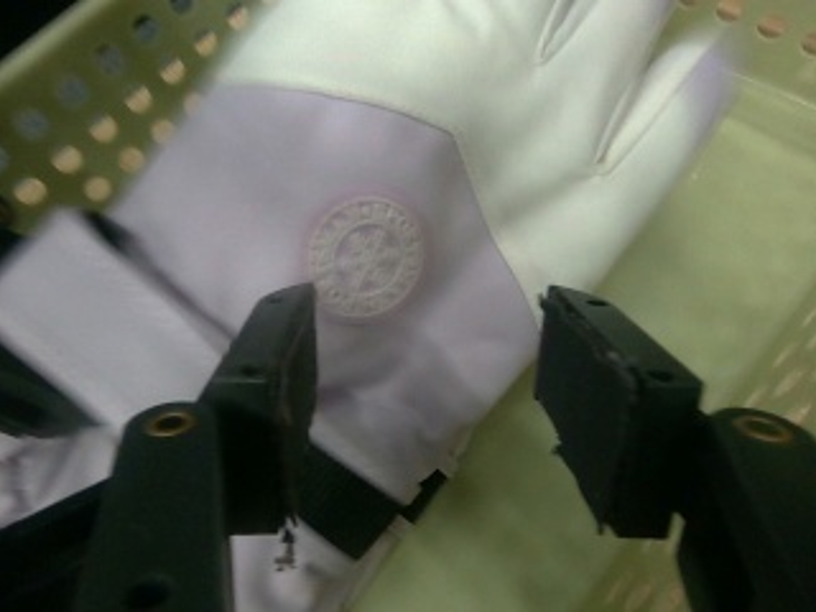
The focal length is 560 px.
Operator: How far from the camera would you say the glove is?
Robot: 11.7 cm
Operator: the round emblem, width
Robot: 2.3 cm
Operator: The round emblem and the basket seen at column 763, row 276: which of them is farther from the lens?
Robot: the basket
